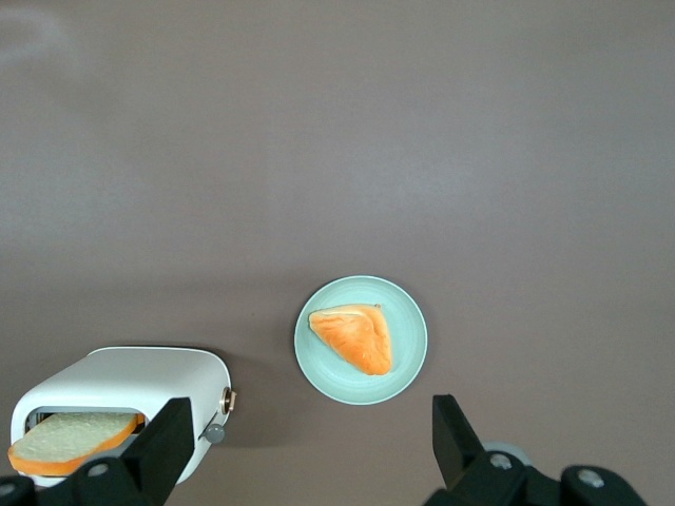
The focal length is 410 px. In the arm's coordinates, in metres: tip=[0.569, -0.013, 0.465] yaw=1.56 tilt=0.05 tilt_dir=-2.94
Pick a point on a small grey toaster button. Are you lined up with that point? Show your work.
Small grey toaster button: pixel (214, 432)
Spot straight below the gripper: (340, 263)
Error right in the picture ~ -0.162 m
Error up in the picture ~ -0.199 m
Picture right, in the arm's axes = (cos(yaw), sin(yaw)) = (cos(1.56), sin(1.56)) = (0.011, 1.000)
Picture up, in the arm's axes = (-sin(yaw), cos(yaw)) = (-1.000, 0.011)
Move = error right * picture right + error up * picture up = -0.162 * (0.011, 1.000) + (-0.199) * (-1.000, 0.011) = (0.197, -0.164) m
Goal = tip + move = (0.569, -0.013) + (0.197, -0.164) = (0.766, -0.177) m
Length of the move = sqrt(0.197**2 + (-0.164)**2) = 0.256 m
Lined up (within 0.02 m)? 0.256 >= 0.02, so no
